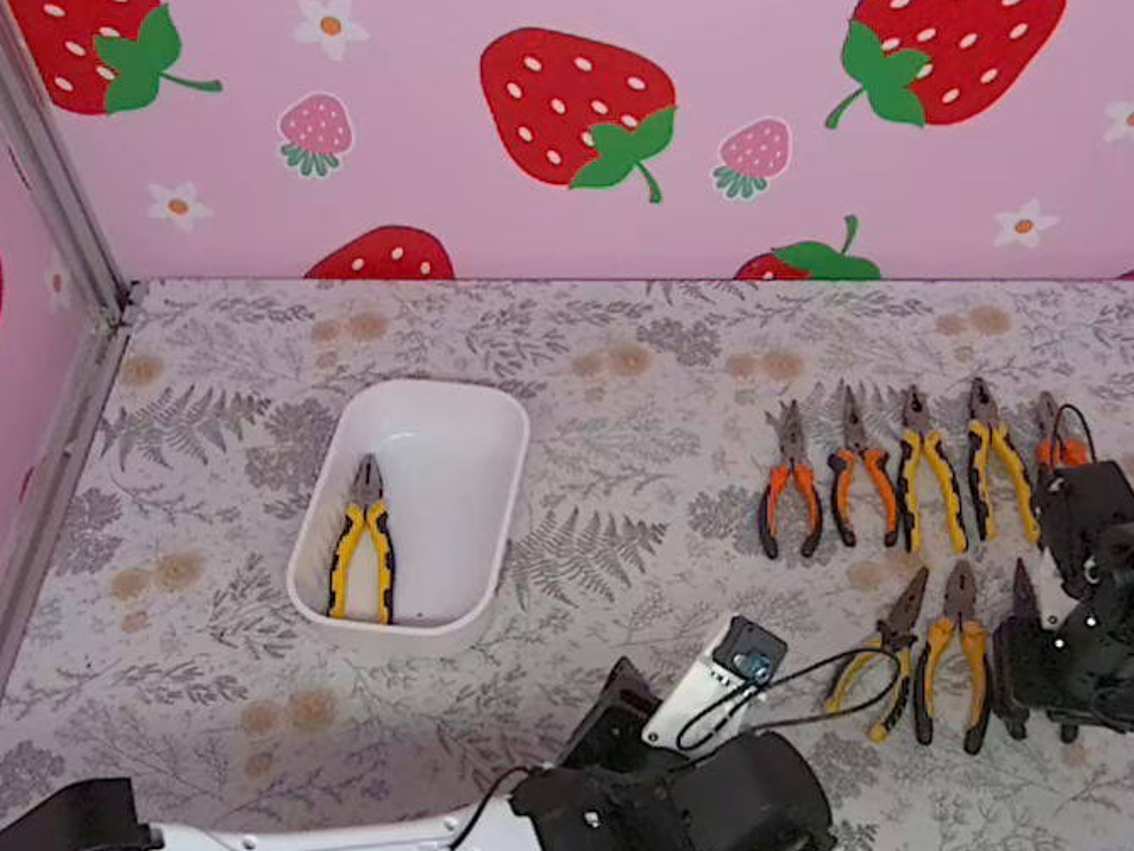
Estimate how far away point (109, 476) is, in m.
1.091
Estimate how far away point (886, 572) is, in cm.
103.4
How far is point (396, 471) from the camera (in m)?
1.071
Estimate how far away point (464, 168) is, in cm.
115.9
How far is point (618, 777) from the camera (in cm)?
70.0
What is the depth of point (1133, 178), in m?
1.177
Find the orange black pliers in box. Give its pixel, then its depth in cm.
(840, 466), 108.8 cm
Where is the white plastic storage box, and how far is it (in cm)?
(451, 455), 109.1 cm
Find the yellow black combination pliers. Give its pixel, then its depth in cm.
(368, 511), 104.5 cm
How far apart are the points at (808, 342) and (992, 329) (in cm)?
18.6
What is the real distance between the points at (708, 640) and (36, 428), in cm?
77.1
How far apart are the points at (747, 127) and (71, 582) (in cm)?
70.7
